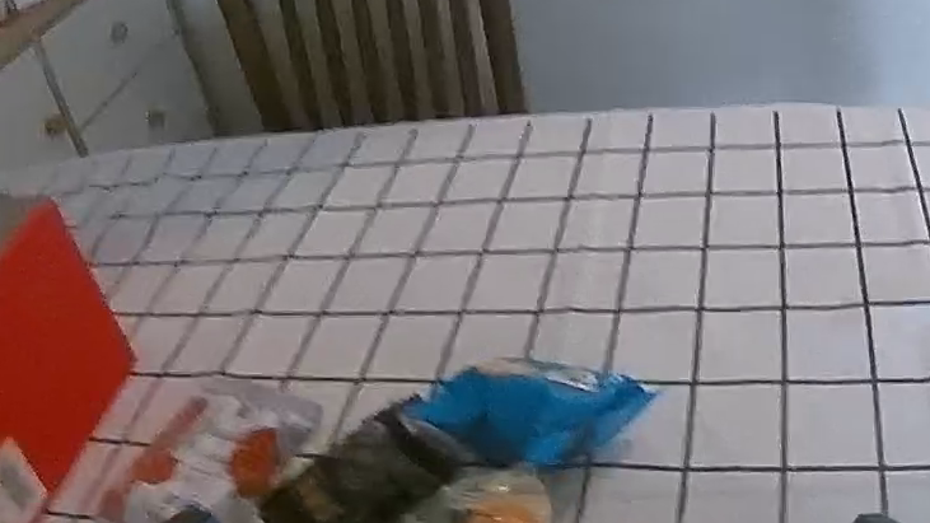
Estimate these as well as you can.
Judged by distance to the camera, the black grid at (x=877, y=248) versus the slatted wooden chair at (x=360, y=6) is closer.
the depth move for the blue foil pouch at (x=533, y=407) to reach the slatted wooden chair at (x=360, y=6), relative to the camera, is farther
the on-screen vertical direction for getting the slatted wooden chair at (x=360, y=6) to the blue foil pouch at (x=533, y=407) is down
